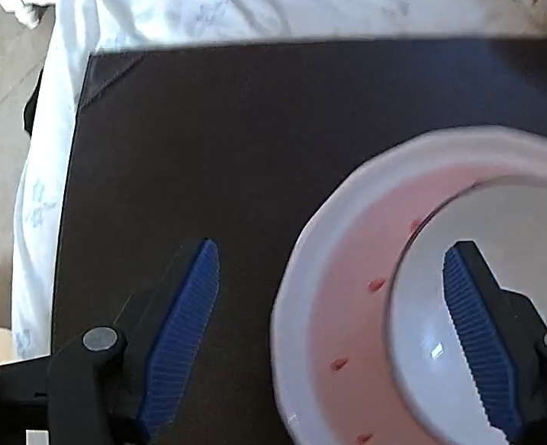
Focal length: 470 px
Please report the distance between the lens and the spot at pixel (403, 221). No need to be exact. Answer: 22 cm.
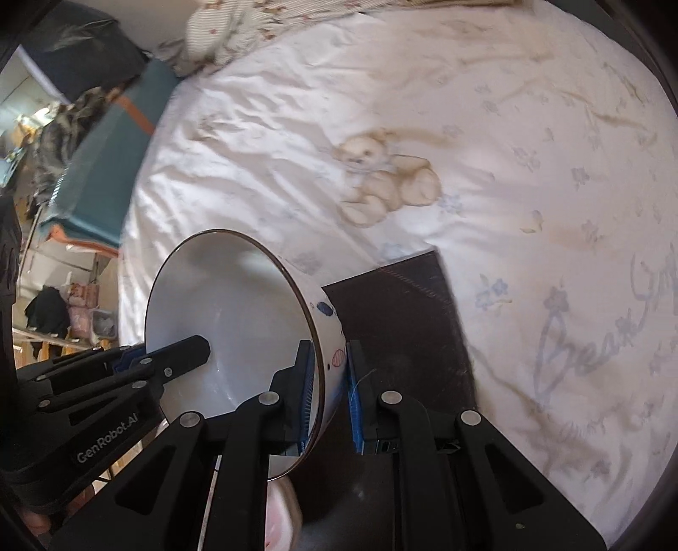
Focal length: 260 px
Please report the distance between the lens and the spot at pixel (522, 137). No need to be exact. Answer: 18 cm.
